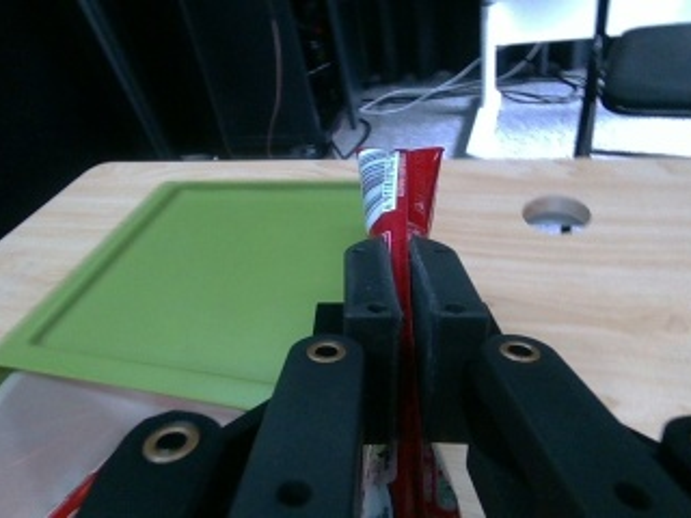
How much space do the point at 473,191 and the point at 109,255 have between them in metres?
0.30

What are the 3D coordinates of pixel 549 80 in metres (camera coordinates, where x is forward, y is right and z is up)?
(1.902, 0.834, 0.728)

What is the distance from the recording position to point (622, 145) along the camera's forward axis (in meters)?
1.32

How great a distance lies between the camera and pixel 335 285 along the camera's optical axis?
0.564 feet

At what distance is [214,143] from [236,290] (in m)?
1.34

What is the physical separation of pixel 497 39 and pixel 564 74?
1.496 feet

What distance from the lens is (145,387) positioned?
5.78 inches

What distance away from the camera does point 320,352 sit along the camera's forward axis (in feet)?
0.24

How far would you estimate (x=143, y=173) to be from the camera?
0.57 meters

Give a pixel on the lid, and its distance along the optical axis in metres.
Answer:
[206, 281], 0.187 metres

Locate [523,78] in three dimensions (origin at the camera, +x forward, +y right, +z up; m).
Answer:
(1.958, 0.749, 0.758)

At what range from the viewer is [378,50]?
81.71 inches

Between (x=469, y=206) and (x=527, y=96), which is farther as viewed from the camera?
(x=527, y=96)

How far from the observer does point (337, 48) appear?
166.8cm

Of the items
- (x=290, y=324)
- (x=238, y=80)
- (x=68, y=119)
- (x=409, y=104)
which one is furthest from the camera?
(x=409, y=104)

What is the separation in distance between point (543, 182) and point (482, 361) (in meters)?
0.38

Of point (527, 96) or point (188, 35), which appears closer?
point (188, 35)

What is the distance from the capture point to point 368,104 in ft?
6.74

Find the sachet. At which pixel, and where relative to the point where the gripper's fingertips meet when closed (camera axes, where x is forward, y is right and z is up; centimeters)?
(400,195), offset (1.5, 0.5, 2.4)
